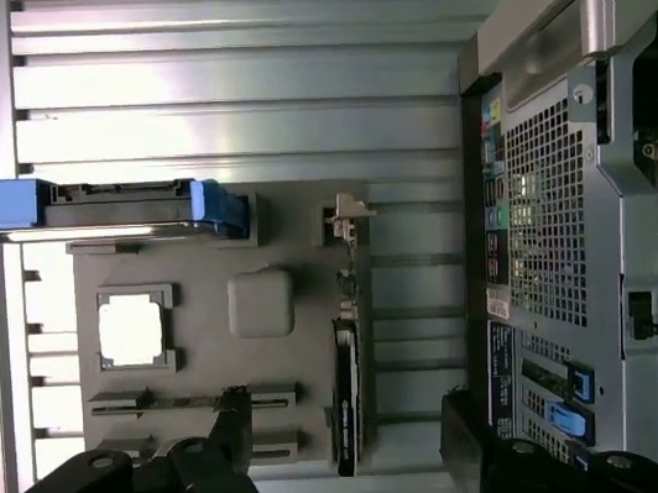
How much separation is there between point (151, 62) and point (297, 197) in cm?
14.8

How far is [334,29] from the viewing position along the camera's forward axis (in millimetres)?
365

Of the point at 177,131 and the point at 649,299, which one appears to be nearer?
the point at 649,299

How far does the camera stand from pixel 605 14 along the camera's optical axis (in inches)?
8.14

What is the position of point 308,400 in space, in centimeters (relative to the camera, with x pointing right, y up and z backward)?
(-1.5, -11.5, -36.0)

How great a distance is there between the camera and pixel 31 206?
0.20 metres

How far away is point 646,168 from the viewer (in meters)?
0.35

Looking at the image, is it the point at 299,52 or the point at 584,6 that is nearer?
the point at 584,6

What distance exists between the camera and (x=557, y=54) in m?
0.27

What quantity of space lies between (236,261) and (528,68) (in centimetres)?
23.2

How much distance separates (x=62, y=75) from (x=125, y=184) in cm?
21.3

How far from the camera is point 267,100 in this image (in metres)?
0.36

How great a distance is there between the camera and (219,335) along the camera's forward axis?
35.6 cm

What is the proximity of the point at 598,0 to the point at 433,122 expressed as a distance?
0.16 metres

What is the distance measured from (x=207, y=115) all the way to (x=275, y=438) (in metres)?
0.24

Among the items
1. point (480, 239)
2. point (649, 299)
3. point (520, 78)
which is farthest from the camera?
point (480, 239)

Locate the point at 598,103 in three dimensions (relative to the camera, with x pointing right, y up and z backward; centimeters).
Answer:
(11.9, 6.3, -21.8)

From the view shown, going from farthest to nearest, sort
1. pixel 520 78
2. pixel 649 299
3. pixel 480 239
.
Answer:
1. pixel 480 239
2. pixel 520 78
3. pixel 649 299

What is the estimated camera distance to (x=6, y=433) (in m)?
0.36

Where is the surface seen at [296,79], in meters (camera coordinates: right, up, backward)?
(-0.025, 0.124, -0.364)

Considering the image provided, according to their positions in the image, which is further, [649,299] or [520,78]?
[520,78]

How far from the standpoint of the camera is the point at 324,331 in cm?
36.1

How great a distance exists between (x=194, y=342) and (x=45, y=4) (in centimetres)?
27.7
